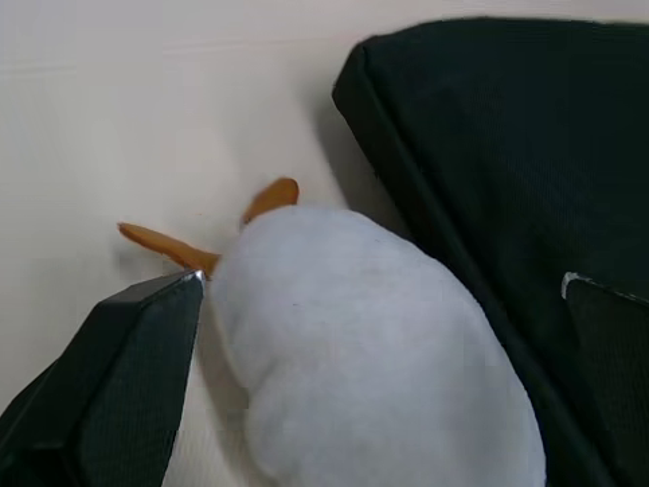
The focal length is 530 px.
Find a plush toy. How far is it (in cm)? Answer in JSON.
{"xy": [374, 370], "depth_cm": 11.0}
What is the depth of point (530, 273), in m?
0.14
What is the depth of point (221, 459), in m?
0.13
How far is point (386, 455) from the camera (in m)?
0.10
